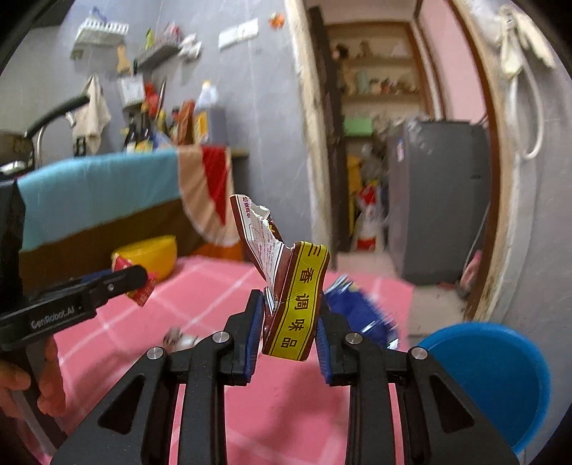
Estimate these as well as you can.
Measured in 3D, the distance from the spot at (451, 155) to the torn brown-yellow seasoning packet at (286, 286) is 1093 mm.
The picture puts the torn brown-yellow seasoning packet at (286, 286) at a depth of 98 mm.
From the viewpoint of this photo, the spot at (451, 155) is 746 mm away.
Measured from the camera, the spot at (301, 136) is 636 mm away.
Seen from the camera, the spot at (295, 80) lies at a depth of 572 mm.
